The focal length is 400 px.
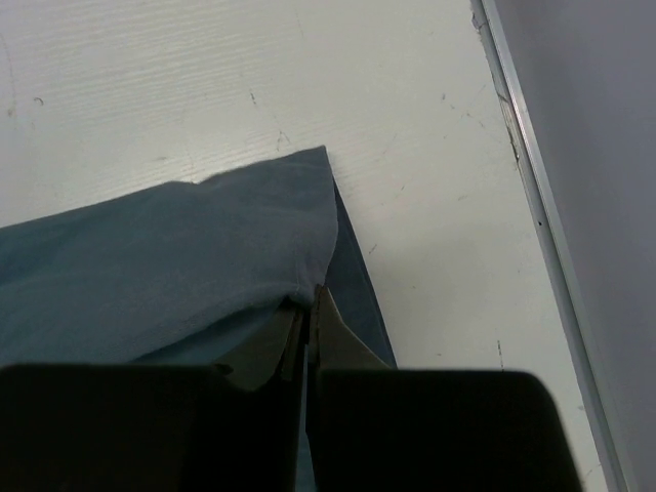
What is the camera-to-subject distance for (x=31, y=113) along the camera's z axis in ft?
0.838

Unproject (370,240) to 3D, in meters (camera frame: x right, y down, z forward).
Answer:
(0.030, -0.008, 0.283)

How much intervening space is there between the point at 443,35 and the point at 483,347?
22.9 centimetres

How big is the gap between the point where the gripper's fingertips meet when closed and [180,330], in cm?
12.9

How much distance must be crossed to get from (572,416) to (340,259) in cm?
21.8

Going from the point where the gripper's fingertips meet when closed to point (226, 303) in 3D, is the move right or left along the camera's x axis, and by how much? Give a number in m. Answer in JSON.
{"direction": "left", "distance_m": 0.055}

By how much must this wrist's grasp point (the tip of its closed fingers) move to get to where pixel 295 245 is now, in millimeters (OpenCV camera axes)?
(-14, -21, 100)

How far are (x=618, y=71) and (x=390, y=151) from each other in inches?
5.88

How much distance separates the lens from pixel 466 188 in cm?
29.0

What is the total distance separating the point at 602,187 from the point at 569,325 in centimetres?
10.7

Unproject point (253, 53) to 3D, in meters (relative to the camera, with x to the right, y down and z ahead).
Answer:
(-0.051, -0.135, 0.271)

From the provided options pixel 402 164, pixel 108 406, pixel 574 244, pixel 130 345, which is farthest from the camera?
pixel 574 244

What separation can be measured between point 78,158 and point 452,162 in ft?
0.834

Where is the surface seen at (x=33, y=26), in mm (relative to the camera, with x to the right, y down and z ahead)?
(-189, -145, 255)

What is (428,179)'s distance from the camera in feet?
0.941

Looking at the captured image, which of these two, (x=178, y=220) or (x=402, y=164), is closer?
(x=178, y=220)

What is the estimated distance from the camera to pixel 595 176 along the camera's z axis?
29.0cm

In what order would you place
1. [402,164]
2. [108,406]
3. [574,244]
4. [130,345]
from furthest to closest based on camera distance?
[574,244] > [402,164] > [130,345] > [108,406]

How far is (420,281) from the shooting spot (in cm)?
28.8

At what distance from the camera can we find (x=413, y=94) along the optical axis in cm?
28.4

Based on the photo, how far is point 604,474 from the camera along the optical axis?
0.313m

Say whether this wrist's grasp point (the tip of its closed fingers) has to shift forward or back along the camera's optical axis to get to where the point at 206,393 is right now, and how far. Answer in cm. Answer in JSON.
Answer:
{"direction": "back", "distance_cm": 11.6}

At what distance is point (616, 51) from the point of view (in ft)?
0.813

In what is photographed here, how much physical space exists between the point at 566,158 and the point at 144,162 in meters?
0.306

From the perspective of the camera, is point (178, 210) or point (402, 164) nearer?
point (178, 210)

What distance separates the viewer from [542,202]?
30.5 cm

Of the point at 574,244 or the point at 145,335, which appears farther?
the point at 574,244
